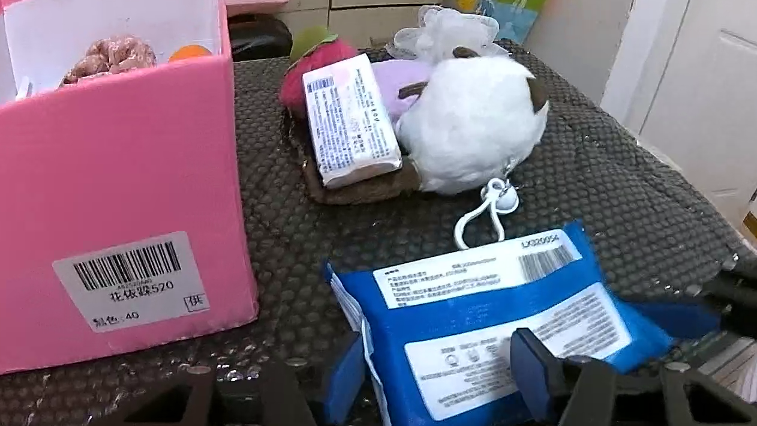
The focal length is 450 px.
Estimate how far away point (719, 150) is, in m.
1.037
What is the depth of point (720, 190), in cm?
119.3
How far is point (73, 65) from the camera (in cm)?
26.6
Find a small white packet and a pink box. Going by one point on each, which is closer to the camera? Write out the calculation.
Small white packet: at (353, 138), depth ≈ 22.3 cm
Pink box: at (96, 230), depth ≈ 10.7 cm
Depths: 10.7 < 22.3
Answer: pink box
